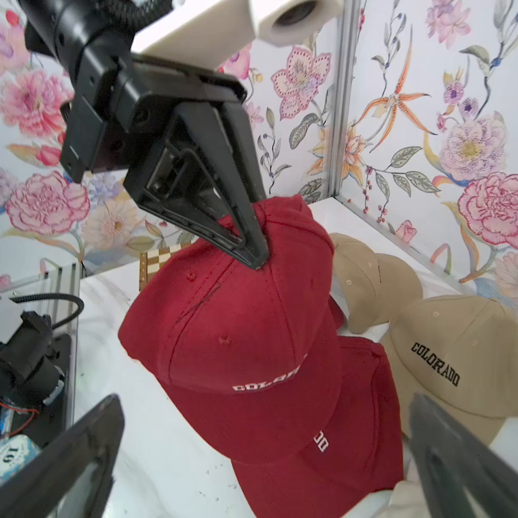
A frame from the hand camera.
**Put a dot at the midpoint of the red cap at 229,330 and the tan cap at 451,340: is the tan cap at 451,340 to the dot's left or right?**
right

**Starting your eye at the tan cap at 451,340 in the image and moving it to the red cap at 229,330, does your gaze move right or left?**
left

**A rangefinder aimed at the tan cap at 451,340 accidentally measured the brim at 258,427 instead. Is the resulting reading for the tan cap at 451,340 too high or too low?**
too low

